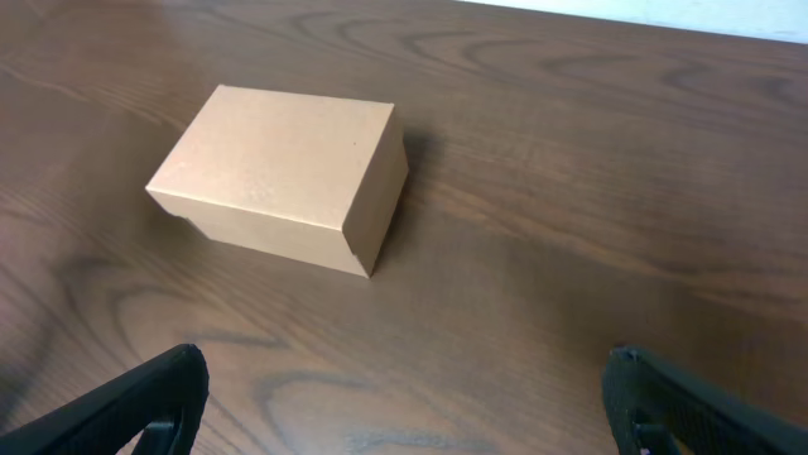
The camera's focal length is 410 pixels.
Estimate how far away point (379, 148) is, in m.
0.346
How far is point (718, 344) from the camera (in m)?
0.320
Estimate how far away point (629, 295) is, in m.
0.350
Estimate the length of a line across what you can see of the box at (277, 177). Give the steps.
Actual size ≈ 15.4 cm
Edge pixels: (260, 249), (297, 94)
Size in pixels = sqrt((297 - 260)^2 + (249 - 94)^2) = 159 px
